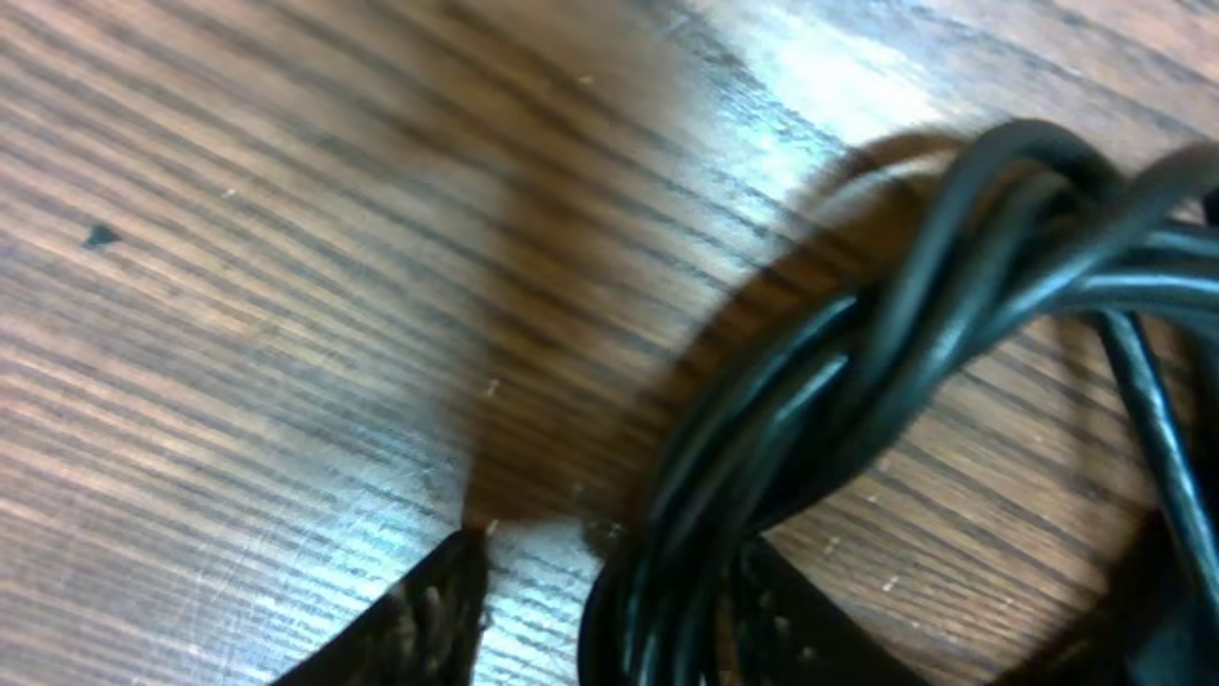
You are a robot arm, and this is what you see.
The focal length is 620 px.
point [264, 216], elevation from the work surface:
0.0 cm
